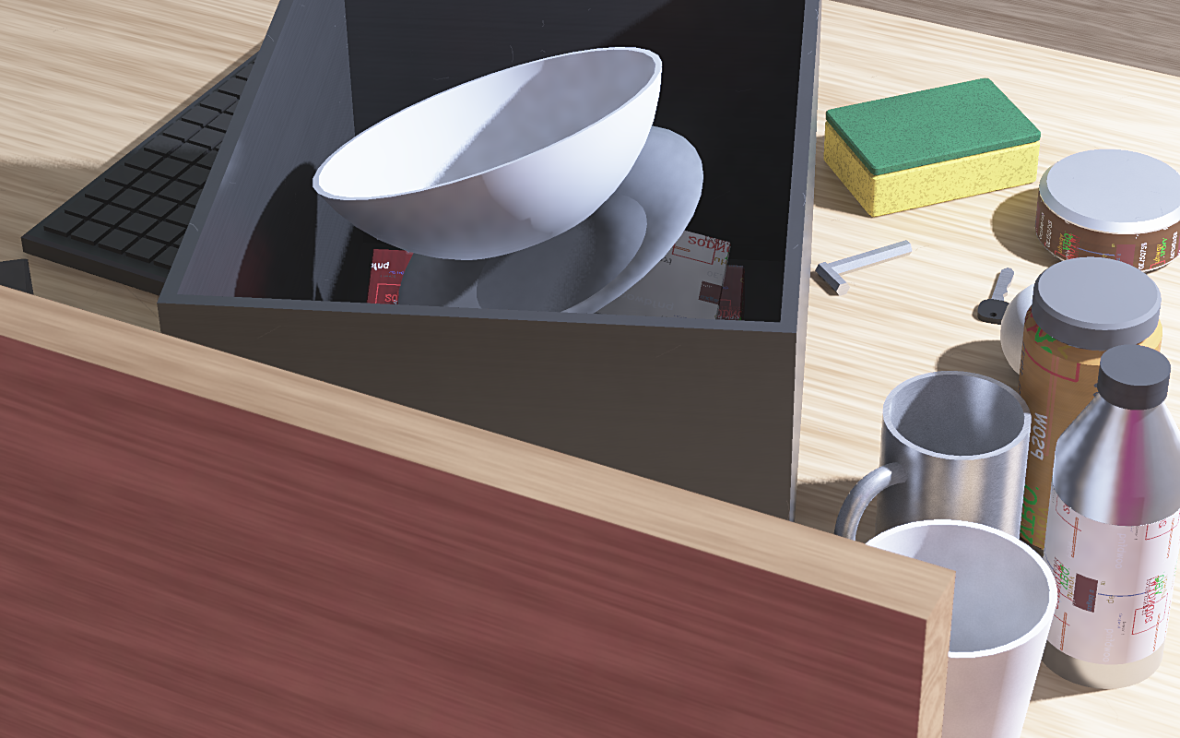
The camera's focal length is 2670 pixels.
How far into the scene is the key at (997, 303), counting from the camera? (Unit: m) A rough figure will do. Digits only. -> 1.5
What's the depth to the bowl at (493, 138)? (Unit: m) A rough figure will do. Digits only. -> 1.3
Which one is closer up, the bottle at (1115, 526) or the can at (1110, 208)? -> bottle
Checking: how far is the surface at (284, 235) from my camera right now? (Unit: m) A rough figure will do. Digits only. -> 1.3
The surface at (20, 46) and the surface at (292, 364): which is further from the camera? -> surface at (20, 46)
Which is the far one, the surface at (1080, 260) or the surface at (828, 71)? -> surface at (828, 71)
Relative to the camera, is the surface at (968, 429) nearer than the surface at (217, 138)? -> yes
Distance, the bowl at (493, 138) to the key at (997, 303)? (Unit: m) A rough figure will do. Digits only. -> 0.3
